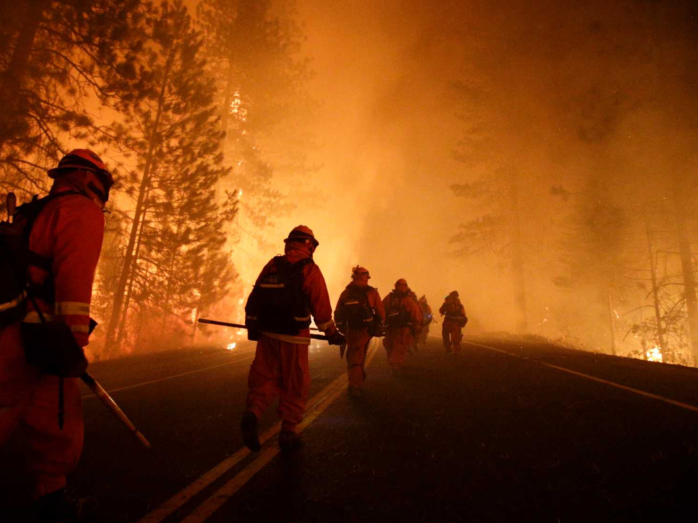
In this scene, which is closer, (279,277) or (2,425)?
(2,425)

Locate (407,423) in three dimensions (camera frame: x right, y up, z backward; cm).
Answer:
(66, -192, -491)

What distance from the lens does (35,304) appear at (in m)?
2.09

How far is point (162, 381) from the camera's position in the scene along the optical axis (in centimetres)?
755

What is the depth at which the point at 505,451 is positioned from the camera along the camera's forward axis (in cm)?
388

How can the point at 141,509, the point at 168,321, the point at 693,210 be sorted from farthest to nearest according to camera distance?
the point at 693,210 → the point at 168,321 → the point at 141,509

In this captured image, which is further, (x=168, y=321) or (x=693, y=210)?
(x=693, y=210)

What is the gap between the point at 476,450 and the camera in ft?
12.9

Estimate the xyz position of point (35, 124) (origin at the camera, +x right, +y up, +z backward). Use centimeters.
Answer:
(-754, 330, -890)

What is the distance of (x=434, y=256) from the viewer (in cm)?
5547

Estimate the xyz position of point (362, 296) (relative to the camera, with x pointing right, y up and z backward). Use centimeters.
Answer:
(22, -68, -797)

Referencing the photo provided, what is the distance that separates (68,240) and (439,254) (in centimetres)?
5302

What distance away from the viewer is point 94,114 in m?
9.98

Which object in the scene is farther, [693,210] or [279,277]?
[693,210]

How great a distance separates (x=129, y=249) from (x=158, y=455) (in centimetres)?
1274

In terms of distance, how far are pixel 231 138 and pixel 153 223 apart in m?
10.1

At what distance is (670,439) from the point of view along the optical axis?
416cm

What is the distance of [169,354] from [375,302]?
8.61 m

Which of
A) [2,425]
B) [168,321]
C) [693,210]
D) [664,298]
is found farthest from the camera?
[664,298]

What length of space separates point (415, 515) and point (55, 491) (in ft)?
7.16

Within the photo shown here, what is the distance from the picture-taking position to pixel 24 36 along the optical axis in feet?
28.7

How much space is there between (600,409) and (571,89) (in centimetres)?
2458

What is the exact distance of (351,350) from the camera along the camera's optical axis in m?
7.11
